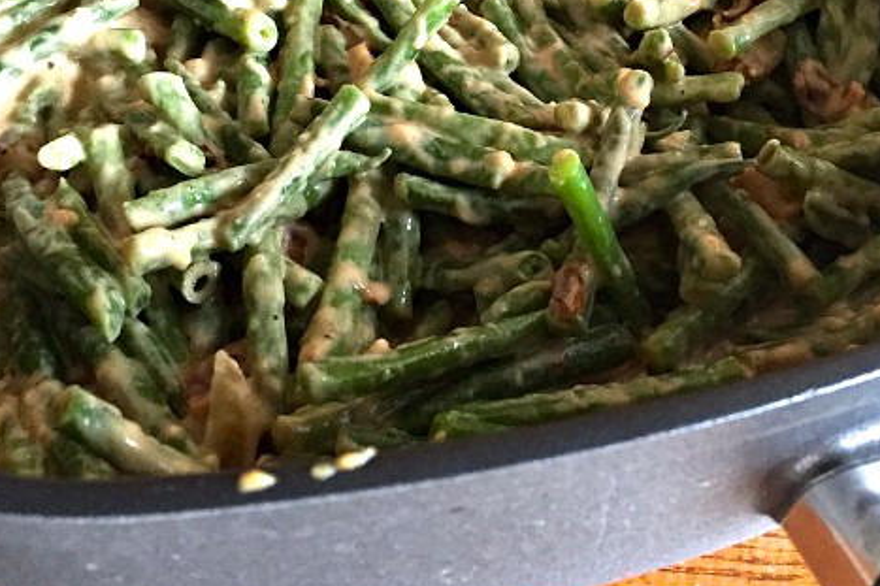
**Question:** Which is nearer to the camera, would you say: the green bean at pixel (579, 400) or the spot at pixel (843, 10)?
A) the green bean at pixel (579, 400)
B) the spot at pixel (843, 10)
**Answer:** A

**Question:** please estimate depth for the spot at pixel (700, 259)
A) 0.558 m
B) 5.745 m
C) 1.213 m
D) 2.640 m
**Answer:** A

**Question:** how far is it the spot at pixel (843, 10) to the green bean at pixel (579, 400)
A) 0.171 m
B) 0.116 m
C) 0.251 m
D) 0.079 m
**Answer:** A

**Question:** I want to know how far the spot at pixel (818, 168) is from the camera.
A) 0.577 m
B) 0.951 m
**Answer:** A

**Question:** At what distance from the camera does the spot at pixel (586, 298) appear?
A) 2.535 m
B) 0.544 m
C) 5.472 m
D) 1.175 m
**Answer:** B

